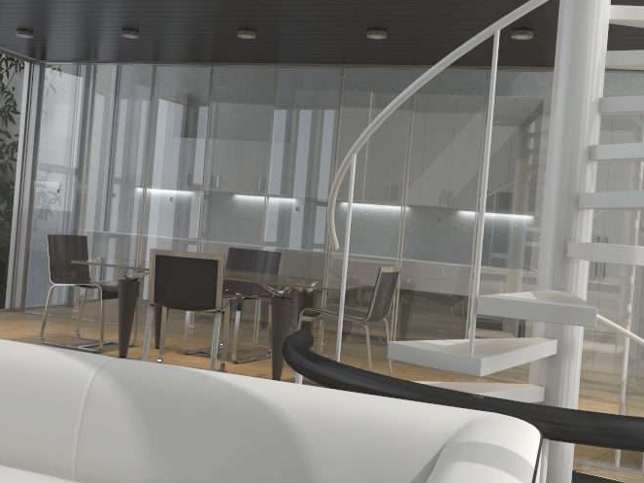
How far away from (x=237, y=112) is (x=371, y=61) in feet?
4.73

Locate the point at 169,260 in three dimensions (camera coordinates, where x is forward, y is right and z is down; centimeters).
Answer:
(610, -109, 14)

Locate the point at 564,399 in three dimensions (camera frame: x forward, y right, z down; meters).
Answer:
(3.61, 0.99, 0.64)

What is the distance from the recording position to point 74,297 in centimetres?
883

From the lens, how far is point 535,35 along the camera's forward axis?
6386 millimetres

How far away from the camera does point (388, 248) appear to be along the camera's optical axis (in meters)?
7.97

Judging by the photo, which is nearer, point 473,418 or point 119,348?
point 473,418

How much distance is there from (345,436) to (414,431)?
0.60 feet

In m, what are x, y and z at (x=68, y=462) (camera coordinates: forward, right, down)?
(2.53, -0.75, 0.66)

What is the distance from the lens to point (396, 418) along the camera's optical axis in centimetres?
234

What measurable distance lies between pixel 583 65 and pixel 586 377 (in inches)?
176

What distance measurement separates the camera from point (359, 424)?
2.34 metres

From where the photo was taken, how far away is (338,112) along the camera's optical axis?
805cm

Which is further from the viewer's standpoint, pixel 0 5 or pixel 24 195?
pixel 24 195

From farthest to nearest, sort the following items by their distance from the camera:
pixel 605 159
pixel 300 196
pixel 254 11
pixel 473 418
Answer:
pixel 300 196 > pixel 254 11 > pixel 605 159 > pixel 473 418

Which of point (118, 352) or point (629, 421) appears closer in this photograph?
point (629, 421)

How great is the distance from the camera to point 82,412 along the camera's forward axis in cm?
254

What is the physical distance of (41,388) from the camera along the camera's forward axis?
259cm

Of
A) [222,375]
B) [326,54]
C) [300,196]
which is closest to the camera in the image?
[222,375]

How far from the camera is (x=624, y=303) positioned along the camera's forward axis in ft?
24.2

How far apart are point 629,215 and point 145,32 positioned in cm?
434

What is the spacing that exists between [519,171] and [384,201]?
1.22m

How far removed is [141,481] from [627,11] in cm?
271
